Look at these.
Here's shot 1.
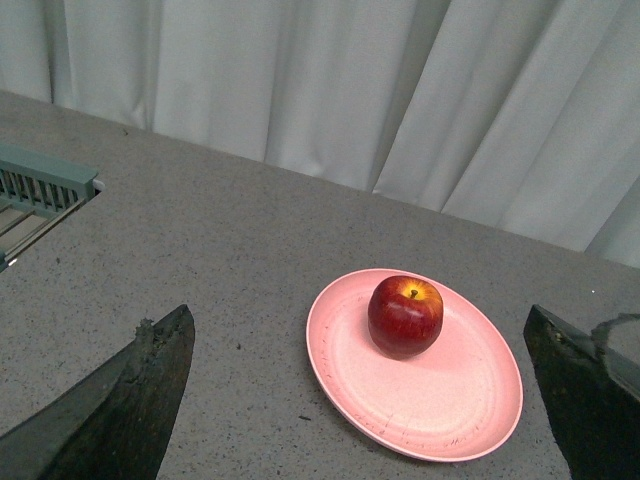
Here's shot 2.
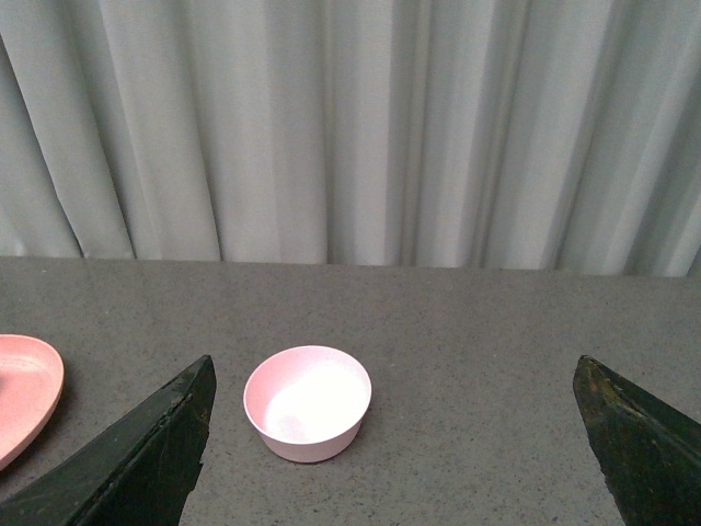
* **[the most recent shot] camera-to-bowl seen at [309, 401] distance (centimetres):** 46.3
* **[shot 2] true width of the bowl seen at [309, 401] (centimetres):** 12.3
